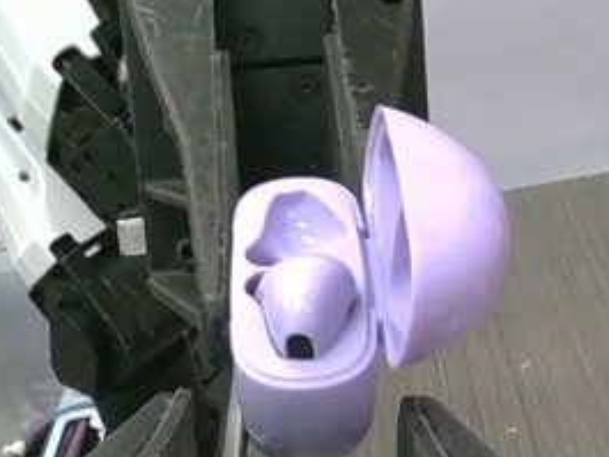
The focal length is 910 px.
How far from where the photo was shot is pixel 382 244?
0.129 metres

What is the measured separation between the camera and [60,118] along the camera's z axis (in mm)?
358

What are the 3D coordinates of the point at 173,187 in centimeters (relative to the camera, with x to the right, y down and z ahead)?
(-2.8, -0.8, 19.4)

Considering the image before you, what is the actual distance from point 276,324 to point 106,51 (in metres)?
0.246

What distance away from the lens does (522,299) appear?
23.21 inches

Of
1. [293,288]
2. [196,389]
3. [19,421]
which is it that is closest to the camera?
[293,288]

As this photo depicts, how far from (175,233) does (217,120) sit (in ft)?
0.146

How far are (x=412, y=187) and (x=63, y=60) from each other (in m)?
0.258

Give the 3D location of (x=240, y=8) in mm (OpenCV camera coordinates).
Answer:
(-15, -50, 210)

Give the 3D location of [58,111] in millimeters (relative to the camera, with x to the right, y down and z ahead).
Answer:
(-96, -45, 358)

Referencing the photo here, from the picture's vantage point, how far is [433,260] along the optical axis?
117 millimetres

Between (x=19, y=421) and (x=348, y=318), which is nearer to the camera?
(x=348, y=318)

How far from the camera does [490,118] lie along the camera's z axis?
749 millimetres

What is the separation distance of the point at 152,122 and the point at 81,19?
19.1cm

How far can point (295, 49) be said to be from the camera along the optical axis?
0.213 metres

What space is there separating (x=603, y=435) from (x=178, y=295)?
0.341m

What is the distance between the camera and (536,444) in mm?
475

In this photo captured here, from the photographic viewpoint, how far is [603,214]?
0.659m

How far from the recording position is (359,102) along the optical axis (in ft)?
0.587

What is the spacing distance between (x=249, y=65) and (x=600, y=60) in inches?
22.74

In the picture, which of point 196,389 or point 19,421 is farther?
point 19,421

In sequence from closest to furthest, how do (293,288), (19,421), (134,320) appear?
(293,288) < (134,320) < (19,421)
